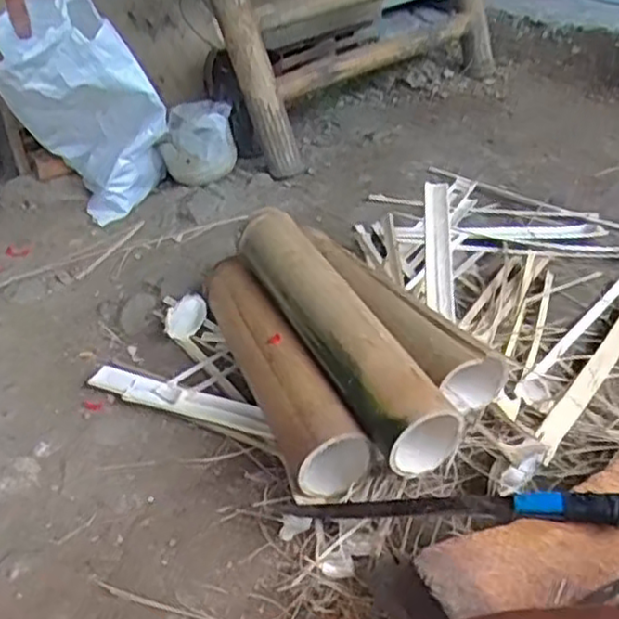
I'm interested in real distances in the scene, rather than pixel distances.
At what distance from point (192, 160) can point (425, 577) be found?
3.652ft

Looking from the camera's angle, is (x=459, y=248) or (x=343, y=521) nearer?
(x=343, y=521)

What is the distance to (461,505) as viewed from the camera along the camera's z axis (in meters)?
0.791

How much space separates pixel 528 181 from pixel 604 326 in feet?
1.891

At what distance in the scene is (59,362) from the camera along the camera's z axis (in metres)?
1.179

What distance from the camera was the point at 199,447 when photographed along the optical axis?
101.8cm

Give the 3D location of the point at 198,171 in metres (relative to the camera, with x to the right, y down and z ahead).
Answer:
(-0.244, -0.303, 1.552)

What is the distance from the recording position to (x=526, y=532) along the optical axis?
74.7 cm

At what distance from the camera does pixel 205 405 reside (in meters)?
1.042

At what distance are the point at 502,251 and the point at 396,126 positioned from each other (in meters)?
0.594

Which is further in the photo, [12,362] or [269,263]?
[12,362]

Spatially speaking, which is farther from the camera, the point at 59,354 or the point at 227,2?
the point at 227,2

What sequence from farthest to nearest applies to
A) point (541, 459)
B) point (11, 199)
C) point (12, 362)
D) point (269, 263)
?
point (11, 199) → point (12, 362) → point (269, 263) → point (541, 459)

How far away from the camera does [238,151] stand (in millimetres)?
1664

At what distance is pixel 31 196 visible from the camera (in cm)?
160.9

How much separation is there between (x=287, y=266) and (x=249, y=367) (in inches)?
6.15

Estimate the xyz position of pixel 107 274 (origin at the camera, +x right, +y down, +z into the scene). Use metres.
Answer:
(-0.398, -0.069, 1.392)

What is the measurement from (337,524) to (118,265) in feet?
2.507

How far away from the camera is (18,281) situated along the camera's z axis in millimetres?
1363

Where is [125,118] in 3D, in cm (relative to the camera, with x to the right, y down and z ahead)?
(-37.6, -39.1, 144.2)

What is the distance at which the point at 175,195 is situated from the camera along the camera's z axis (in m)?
1.585

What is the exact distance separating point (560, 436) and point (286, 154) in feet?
3.106

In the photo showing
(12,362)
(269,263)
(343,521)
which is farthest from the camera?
(12,362)
